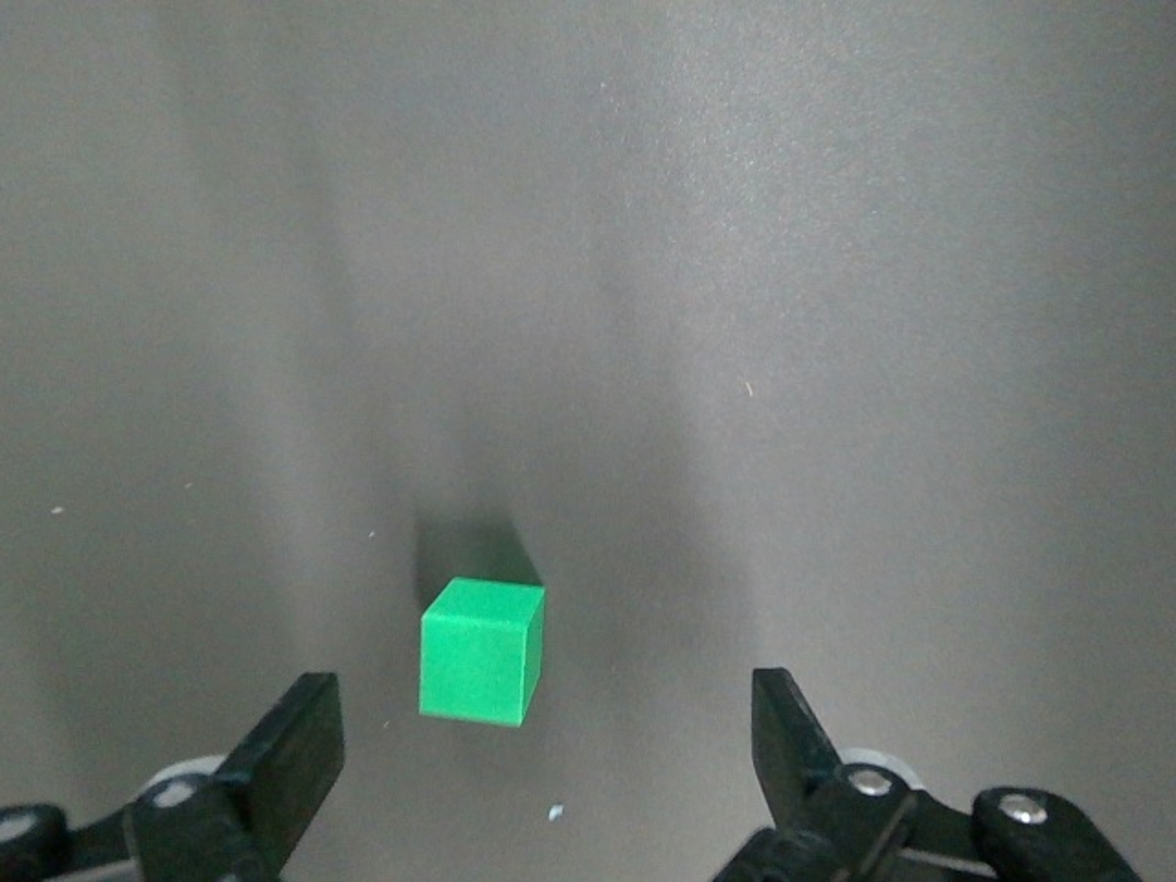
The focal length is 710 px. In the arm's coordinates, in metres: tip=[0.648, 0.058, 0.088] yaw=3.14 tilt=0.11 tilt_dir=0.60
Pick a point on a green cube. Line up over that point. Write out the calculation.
Green cube: at (480, 649)
Spot straight below the gripper: (588, 583)
Offset right in the picture ≈ -0.032 m
Offset up in the picture ≈ -0.011 m
Picture right, in the arm's axes = (cos(yaw), sin(yaw)) = (cos(3.14), sin(3.14)) = (-1.000, 0.002)
Picture up, in the arm's axes = (-sin(yaw), cos(yaw)) = (-0.002, -1.000)
Move = offset right · picture right + offset up · picture up = -0.032 · (-1.000, 0.002) + (-0.011) · (-0.002, -1.000) = (0.032, 0.011) m
Goal = tip + move = (0.648, 0.058) + (0.032, 0.011) = (0.680, 0.069) m
Distance to move = √(0.032² + 0.011²) = 0.034 m
Lined up before moving (within 0.02 m)? 0.034 ≥ 0.02, so no
